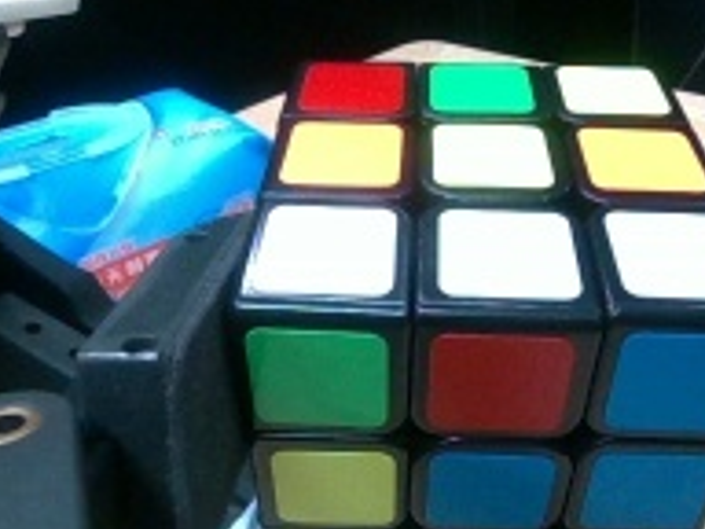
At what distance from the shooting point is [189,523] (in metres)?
0.068

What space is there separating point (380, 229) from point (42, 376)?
0.090m

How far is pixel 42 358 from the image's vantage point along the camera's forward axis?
0.142 metres

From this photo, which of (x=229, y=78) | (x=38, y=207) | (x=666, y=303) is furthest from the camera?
(x=229, y=78)

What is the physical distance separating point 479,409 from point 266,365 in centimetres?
2.0

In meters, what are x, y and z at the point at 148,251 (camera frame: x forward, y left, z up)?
(0.381, 0.095, 0.006)

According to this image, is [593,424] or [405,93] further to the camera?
[405,93]

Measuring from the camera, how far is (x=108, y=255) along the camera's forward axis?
1.227ft

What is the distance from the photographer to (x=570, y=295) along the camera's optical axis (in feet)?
0.227

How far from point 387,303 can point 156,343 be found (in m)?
0.019

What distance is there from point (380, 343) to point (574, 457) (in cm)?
2.5

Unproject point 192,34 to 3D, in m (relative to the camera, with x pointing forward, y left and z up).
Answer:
(1.027, 0.202, 0.294)

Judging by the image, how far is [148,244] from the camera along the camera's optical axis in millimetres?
380

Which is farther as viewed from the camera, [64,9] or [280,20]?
[280,20]

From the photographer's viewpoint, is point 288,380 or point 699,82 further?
point 699,82

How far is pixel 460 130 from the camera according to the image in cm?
9.1

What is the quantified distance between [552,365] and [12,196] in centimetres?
34.2

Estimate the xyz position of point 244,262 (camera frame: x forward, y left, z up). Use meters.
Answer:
(0.075, 0.010, 0.000)

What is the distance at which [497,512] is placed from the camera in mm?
85

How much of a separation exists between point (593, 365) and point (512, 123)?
0.034 metres

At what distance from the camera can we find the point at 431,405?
75mm

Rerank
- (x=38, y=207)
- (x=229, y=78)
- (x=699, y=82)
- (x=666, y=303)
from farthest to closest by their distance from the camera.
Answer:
1. (x=699, y=82)
2. (x=229, y=78)
3. (x=38, y=207)
4. (x=666, y=303)

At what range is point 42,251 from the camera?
0.519 ft
